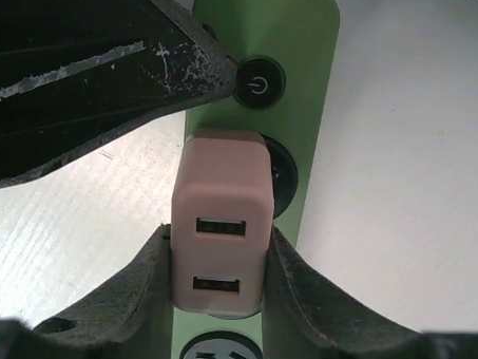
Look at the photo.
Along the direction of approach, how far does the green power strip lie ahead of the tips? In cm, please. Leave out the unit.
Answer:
4.3
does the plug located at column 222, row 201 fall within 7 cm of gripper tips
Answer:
yep
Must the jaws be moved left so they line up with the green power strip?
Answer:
nope
